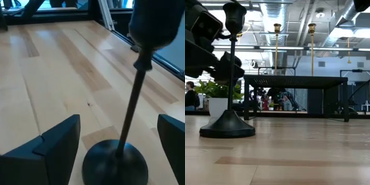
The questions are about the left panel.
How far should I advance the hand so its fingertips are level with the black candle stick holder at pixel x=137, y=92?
Looks like 0.6 cm.
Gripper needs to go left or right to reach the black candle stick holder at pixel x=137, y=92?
Right, judging by the image.
